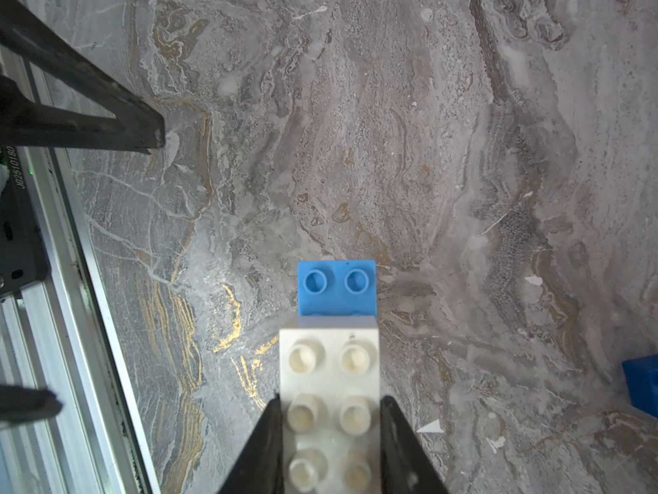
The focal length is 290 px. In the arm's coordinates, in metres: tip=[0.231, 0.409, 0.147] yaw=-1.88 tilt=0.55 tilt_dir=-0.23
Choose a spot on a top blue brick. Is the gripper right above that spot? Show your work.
Top blue brick: pixel (336, 285)
Where the gripper would land: (335, 415)
Offset right in the picture ≈ 0.000 m
Offset up in the picture ≈ 0.040 m
Picture right, in the arm's axes = (cos(yaw), sin(yaw)) = (cos(-1.88), sin(-1.88)) = (-0.304, -0.953)
Picture up, in the arm's axes = (-sin(yaw), cos(yaw)) = (0.953, -0.304)
Move = offset right * picture right + offset up * picture up = 0.000 * (-0.304, -0.953) + 0.040 * (0.953, -0.304) = (0.038, -0.012) m
Goal = tip + move = (0.231, 0.409) + (0.038, -0.012) = (0.269, 0.397) m
Length of the move = sqrt(0.038^2 + (-0.012)^2) = 0.040 m
Lined up (within 0.02 m)? 0.040 >= 0.02, so no
